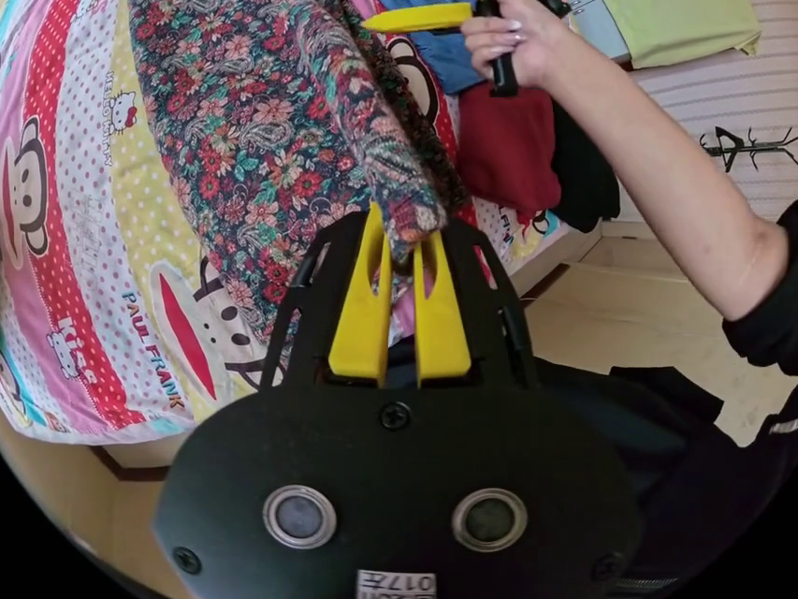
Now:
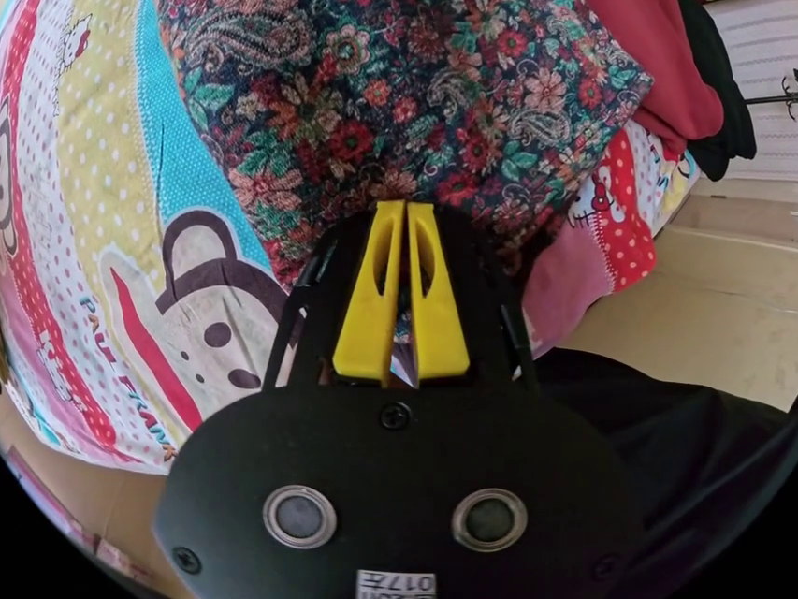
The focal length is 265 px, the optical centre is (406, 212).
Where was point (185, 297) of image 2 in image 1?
[214, 291]
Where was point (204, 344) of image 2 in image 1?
[220, 319]
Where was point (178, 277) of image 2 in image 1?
[210, 280]
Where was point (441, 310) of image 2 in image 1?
moved
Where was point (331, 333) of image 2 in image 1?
on the gripper
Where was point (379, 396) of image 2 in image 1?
on the gripper
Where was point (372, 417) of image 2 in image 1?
on the gripper
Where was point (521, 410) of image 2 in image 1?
on the gripper
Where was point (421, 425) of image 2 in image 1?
on the gripper
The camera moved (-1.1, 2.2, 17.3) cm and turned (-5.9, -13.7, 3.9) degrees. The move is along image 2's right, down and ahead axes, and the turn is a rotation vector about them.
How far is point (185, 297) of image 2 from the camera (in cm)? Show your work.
Match in image 1: (214, 291)
Lens distortion: too large to triangulate
Estimated depth ~ 12.4 cm
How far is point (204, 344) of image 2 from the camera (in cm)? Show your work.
Match in image 1: (220, 319)
Lens distortion: too large to triangulate
Estimated depth ~ 12.6 cm
